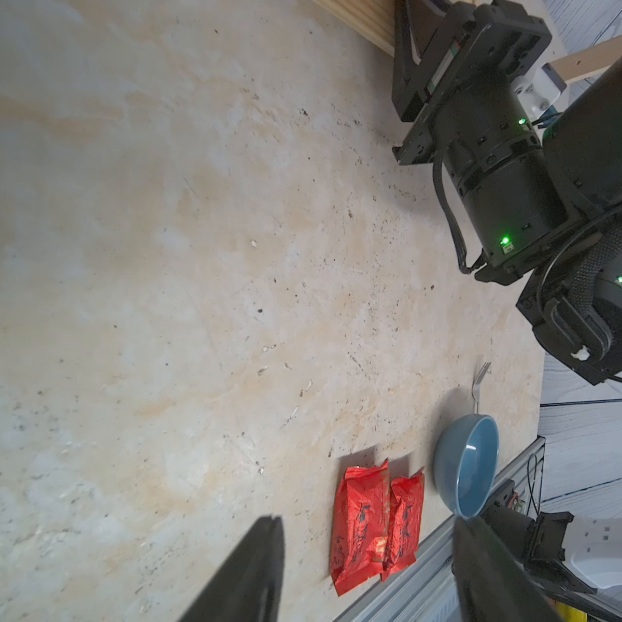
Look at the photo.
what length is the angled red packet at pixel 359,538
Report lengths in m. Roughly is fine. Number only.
0.10
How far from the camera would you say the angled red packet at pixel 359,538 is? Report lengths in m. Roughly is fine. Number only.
0.30
